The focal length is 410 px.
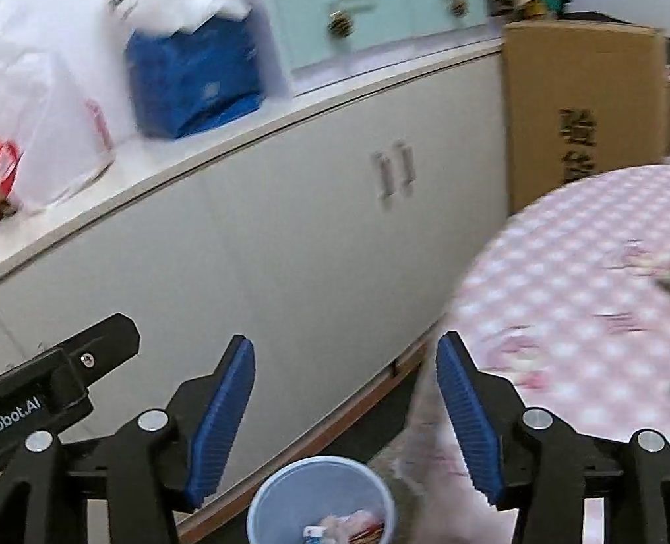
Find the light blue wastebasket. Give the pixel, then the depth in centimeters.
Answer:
(271, 518), 65.8 centimeters

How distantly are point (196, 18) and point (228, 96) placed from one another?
0.18m

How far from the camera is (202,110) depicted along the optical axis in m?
0.70

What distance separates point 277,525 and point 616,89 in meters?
1.24

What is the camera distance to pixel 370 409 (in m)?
1.07

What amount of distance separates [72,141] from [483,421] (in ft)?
2.32

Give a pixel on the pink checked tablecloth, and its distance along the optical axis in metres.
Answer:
(607, 294), 0.252 metres

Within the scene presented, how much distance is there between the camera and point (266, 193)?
2.197 feet

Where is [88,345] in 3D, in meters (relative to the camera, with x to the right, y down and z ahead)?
(-0.091, 0.029, 0.130)

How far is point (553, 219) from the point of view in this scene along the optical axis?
0.35m

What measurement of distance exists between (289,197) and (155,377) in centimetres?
39.5

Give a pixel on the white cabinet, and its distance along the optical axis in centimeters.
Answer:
[277,242], 71.6 centimeters

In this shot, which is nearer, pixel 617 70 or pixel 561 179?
pixel 617 70

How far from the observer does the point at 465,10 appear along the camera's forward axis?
0.94 m

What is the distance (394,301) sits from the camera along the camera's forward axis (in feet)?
3.28

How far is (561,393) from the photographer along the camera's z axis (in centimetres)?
20.5

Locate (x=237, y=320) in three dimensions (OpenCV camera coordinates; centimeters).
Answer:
(-17.4, 8.8, 71.6)

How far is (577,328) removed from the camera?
0.24m

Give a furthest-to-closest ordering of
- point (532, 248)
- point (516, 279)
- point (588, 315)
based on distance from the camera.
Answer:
point (532, 248) → point (516, 279) → point (588, 315)

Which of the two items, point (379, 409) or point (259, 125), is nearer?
point (259, 125)
